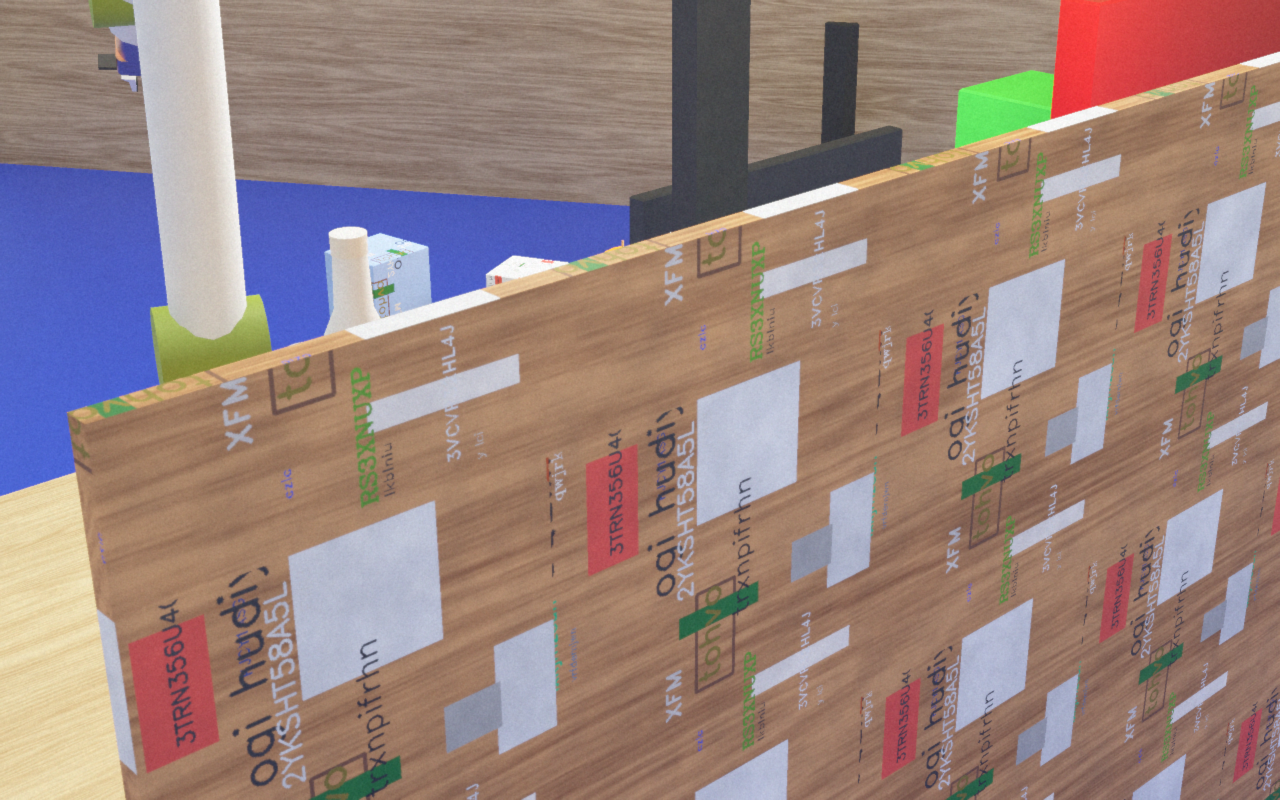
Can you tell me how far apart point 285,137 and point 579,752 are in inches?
152.55

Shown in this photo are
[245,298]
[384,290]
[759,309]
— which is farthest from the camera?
[384,290]

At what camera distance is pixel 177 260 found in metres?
1.452

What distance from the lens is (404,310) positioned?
1682 millimetres

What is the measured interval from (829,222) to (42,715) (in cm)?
68.6

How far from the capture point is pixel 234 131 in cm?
485.2

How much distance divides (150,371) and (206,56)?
7.715ft

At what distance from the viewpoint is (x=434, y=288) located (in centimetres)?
406.9

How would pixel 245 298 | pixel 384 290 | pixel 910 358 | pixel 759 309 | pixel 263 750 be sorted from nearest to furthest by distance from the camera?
1. pixel 263 750
2. pixel 759 309
3. pixel 910 358
4. pixel 245 298
5. pixel 384 290

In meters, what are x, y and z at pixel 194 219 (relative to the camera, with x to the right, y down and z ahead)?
(-0.365, -0.148, 1.431)

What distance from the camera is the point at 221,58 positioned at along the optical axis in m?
1.395

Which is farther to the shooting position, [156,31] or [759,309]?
[156,31]

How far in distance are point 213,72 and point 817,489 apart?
1.904 feet

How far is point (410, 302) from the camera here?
168.6 cm

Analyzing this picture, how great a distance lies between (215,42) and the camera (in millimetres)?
1379

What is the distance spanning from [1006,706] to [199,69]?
0.885 m

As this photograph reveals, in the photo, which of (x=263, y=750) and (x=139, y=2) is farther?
(x=139, y=2)

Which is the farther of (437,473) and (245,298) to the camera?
(245,298)

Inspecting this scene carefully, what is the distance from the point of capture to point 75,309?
12.989 feet

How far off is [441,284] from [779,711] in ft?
9.400

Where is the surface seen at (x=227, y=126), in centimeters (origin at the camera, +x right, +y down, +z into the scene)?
(-33.6, -22.3, 142.2)

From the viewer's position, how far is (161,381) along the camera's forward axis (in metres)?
1.508

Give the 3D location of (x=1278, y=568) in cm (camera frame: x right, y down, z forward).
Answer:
(69.1, 18.2, 189.0)
